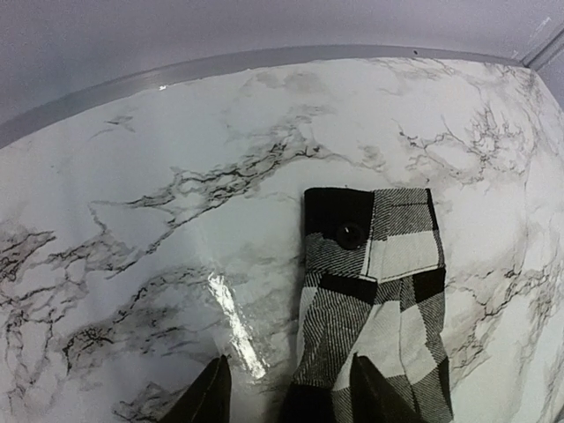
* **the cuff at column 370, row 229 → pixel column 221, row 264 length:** 6.5 centimetres
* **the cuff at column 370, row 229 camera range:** 12.5 centimetres
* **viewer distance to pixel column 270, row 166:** 14.6 centimetres
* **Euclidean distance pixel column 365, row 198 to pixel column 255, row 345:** 7.8 centimetres
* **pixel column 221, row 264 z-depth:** 12.3 centimetres
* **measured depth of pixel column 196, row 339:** 10.9 centimetres
